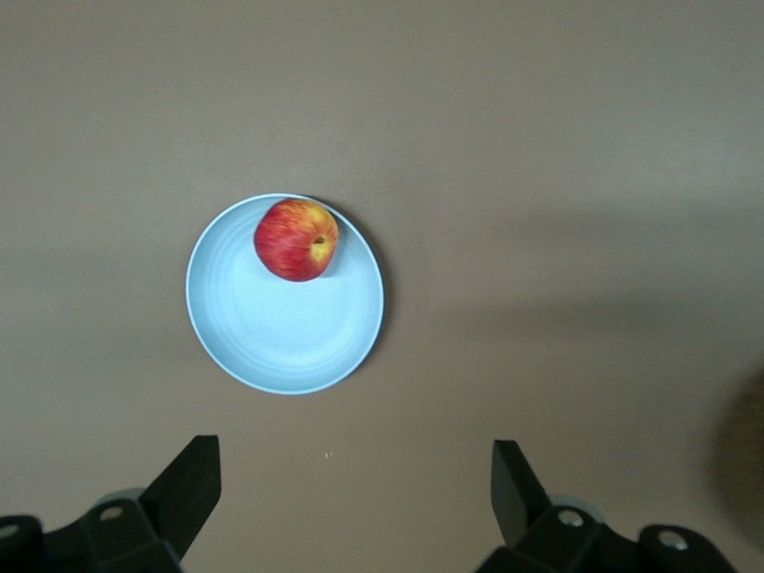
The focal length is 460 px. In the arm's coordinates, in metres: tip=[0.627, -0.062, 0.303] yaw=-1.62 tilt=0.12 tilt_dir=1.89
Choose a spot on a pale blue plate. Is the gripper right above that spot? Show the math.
Pale blue plate: pixel (284, 337)
Spot straight below the gripper: (409, 313)
Offset right in the picture ≈ -0.129 m
Offset up in the picture ≈ -0.023 m
Picture right, in the arm's axes = (cos(yaw), sin(yaw)) = (cos(-1.62), sin(-1.62)) = (-0.049, -0.999)
Picture up, in the arm's axes = (-sin(yaw), cos(yaw)) = (0.999, -0.049)
Move = offset right × picture right + offset up × picture up = -0.129 × (-0.049, -0.999) + (-0.023) × (0.999, -0.049) = (-0.017, 0.130) m
Goal = tip + move = (0.627, -0.062) + (-0.017, 0.130) = (0.610, 0.068) m
Length of the move = √((-0.017)² + 0.130²) = 0.131 m
Lined up (within 0.02 m)? 0.131 ≥ 0.02, so no
